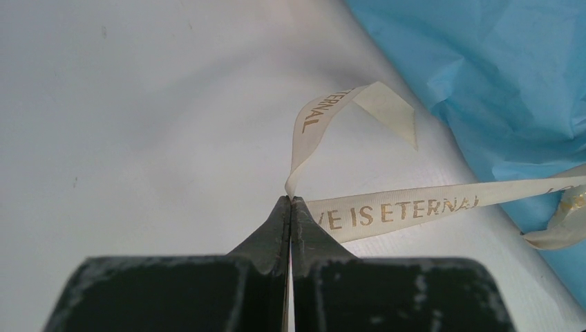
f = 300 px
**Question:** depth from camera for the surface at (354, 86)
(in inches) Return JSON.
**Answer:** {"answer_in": 9.4}

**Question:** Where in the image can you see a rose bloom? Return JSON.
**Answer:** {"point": null}

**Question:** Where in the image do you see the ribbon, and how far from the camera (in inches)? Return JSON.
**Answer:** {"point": [400, 206], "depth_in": 6.1}

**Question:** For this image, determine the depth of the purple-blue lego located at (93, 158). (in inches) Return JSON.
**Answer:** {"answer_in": null}

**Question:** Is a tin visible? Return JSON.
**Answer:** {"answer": false}

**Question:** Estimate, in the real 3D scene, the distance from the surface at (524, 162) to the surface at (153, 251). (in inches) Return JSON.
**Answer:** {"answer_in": 11.8}

